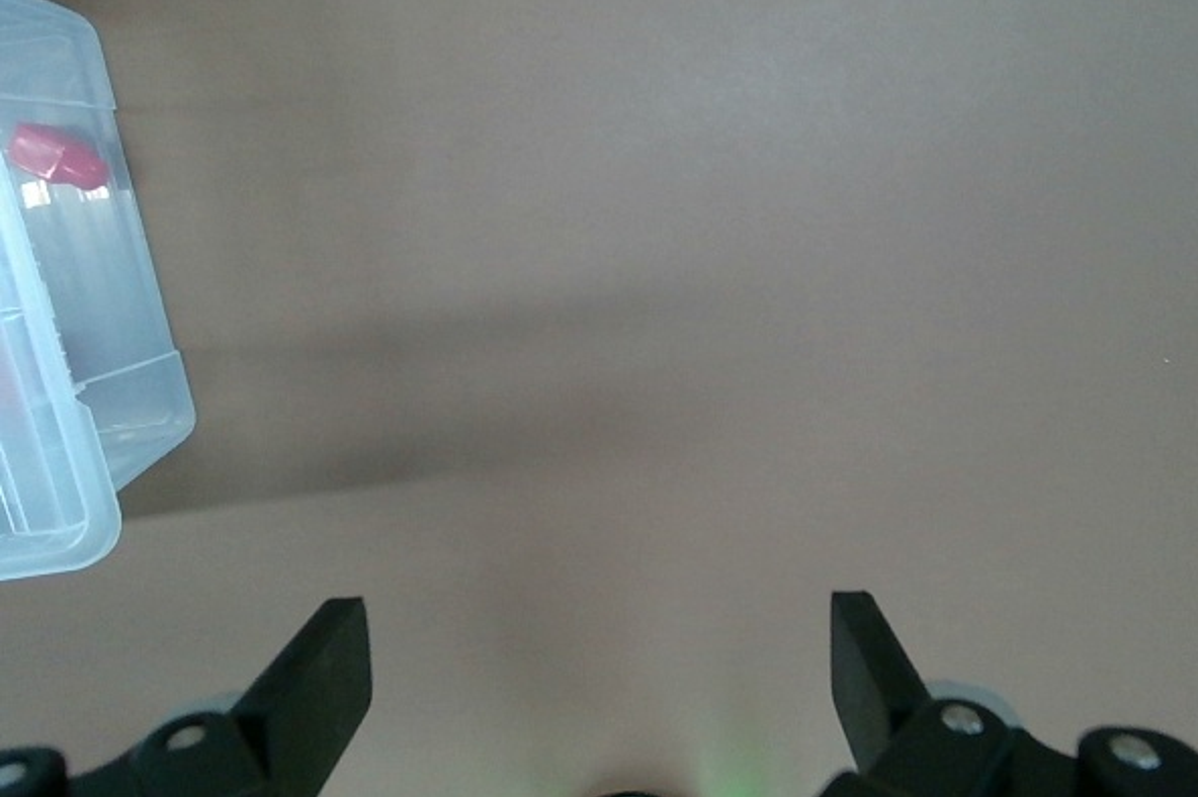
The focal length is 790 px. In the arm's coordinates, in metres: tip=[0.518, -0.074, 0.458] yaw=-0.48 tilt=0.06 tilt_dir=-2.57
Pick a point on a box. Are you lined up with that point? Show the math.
Box: at (88, 421)
Where the gripper would land: (651, 299)
Error right in the picture ≈ -0.336 m
Error up in the picture ≈ -0.047 m
Picture right, in the arm's axes = (cos(yaw), sin(yaw)) = (cos(-0.48), sin(-0.48)) = (0.887, -0.462)
Picture up, in the arm's axes = (-sin(yaw), cos(yaw)) = (0.462, 0.887)
Move = error right * picture right + error up * picture up = -0.336 * (0.887, -0.462) + (-0.047) * (0.462, 0.887) = (-0.320, 0.114) m
New position = tip + move = (0.518, -0.074) + (-0.320, 0.114) = (0.198, 0.040) m
Length of the move = sqrt((-0.320)^2 + 0.114^2) = 0.340 m
Lined up (within 0.02 m)? 0.340 >= 0.02, so no
